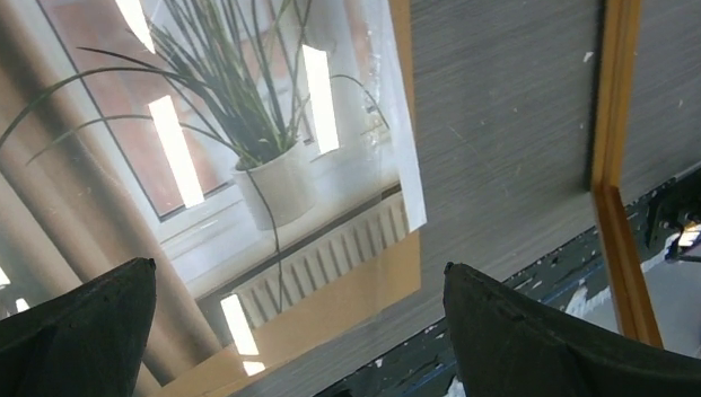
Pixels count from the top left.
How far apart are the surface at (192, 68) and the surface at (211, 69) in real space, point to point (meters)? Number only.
0.010

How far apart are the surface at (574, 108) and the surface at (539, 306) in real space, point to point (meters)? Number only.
0.369

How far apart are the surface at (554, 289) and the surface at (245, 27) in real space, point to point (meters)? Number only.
0.441

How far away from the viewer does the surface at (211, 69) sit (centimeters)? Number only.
24.0

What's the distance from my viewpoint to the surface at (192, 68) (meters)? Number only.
0.235

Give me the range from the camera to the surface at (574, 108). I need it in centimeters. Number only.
43.0

